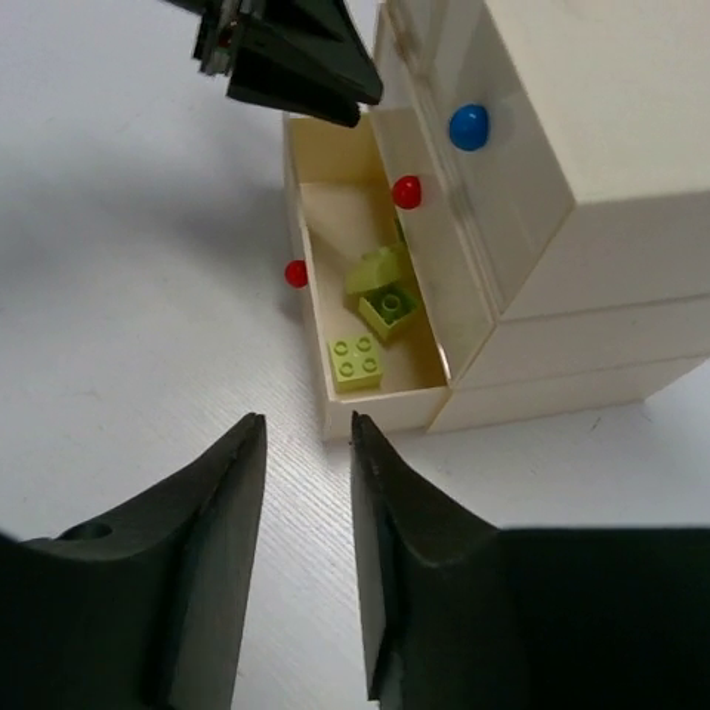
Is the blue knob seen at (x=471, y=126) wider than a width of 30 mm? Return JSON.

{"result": false}

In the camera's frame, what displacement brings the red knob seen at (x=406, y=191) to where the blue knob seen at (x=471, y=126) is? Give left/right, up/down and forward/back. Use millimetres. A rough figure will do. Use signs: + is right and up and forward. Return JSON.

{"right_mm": 16, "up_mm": 2, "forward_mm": -87}

